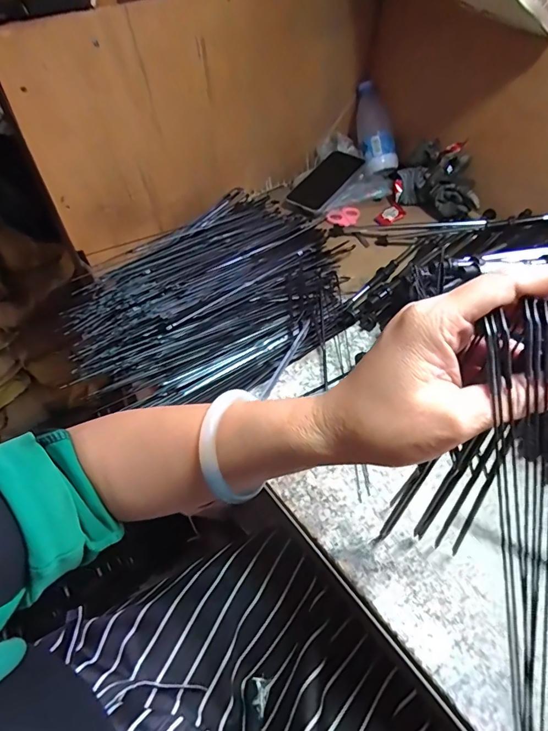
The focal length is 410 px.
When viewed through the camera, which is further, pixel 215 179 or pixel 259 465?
pixel 215 179

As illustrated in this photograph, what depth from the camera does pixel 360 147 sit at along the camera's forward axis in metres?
0.769

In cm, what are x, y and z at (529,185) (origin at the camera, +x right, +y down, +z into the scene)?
(39.5, -27.8, 64.2)

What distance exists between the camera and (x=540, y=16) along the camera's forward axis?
0.461 m

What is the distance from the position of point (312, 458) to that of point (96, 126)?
0.540 metres

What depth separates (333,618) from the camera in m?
0.469

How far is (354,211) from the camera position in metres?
0.729

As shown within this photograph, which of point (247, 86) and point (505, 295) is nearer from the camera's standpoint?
point (505, 295)

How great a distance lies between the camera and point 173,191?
68.9cm

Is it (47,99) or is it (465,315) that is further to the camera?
(47,99)

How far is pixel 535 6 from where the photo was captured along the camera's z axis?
44.6cm

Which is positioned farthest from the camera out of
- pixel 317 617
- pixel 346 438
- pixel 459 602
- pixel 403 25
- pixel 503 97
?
pixel 403 25

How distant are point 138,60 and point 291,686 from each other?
2.391 feet

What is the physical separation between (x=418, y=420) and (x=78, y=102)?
553 millimetres

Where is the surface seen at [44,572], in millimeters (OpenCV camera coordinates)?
(-133, 120, 240)

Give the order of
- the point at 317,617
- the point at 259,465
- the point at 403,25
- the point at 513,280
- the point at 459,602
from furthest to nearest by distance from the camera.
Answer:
the point at 403,25 > the point at 317,617 > the point at 459,602 > the point at 259,465 > the point at 513,280

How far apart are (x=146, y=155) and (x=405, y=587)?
0.635 metres

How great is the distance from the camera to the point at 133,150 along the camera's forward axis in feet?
1.957

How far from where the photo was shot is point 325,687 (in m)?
0.417

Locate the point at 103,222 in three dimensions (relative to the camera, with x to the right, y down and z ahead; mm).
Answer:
(-259, -217, 629)

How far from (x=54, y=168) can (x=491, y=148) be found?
645 mm

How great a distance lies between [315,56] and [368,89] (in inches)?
6.46

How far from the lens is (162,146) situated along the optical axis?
618mm
